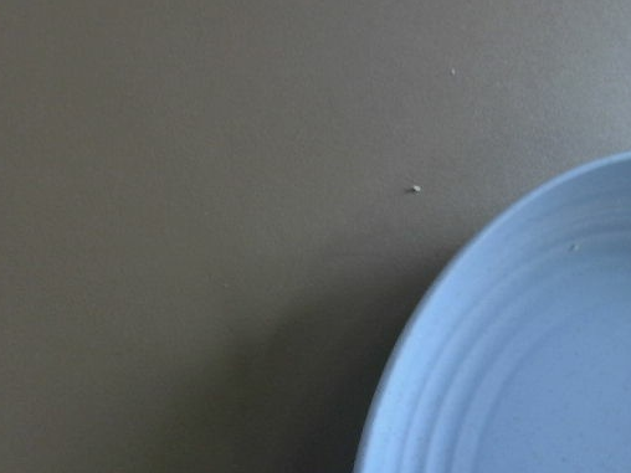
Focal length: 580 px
How far does point [173, 51] lie from the point of view of this shot? (in centimetres)
Answer:
17.1 centimeters
Need depth of point [337, 175] from the camera. (in centimetres)
Answer:
17.6 centimeters
Give the 3D distance separating point [173, 51] and point [389, 61]. (in centimetres)
Answer:
6.6 centimeters
Work out how far point [261, 374] is from point [319, 129]. (in centimetres)
Answer:
7.5 centimeters
What's the distance from my viewpoint to point [281, 253]? (in centimetres)
Answer:
16.9 centimeters
